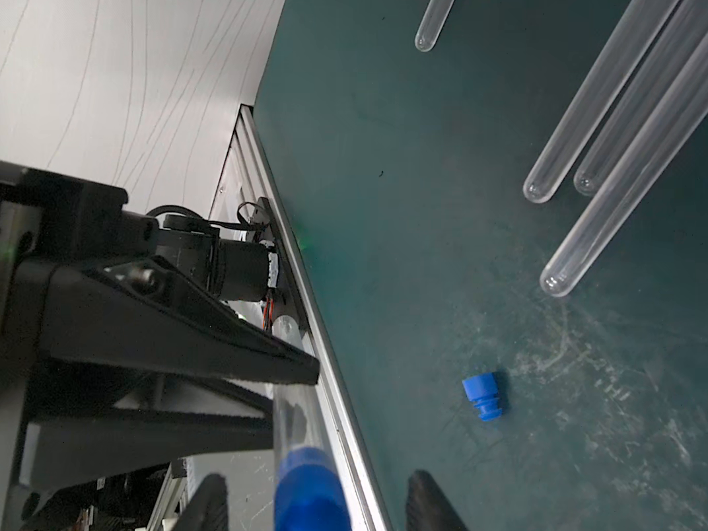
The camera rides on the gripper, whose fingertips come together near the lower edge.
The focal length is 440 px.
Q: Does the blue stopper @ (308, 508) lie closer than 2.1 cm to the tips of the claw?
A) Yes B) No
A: A)
